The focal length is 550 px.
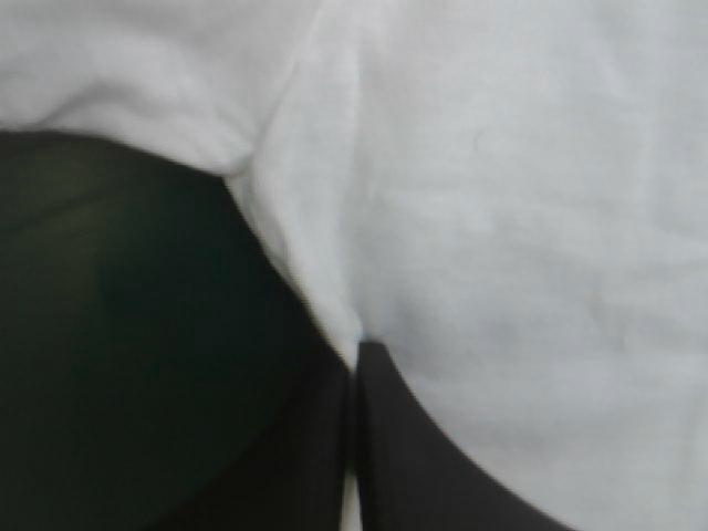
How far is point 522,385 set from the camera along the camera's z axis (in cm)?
12.9

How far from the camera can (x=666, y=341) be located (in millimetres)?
127

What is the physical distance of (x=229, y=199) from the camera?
0.110 m

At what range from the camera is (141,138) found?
0.104 meters

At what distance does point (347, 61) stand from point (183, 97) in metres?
0.032

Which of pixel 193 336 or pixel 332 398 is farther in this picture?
pixel 193 336

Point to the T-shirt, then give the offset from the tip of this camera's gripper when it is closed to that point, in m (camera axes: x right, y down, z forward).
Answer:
(498,221), offset (0.030, -0.035, -0.002)

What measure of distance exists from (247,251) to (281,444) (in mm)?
46

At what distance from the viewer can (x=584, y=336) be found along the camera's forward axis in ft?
0.416

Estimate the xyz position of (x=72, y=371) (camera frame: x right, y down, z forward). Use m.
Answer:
(-0.060, 0.029, 0.120)

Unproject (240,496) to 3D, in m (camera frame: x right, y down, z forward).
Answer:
(-0.013, 0.030, 0.065)

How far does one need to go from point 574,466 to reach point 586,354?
0.031m

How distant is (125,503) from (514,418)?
0.313ft

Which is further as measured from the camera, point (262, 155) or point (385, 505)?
point (262, 155)

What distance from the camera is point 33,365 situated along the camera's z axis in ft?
0.390

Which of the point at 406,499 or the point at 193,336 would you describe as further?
the point at 193,336

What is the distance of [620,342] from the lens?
12.7 centimetres

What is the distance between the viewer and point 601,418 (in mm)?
132
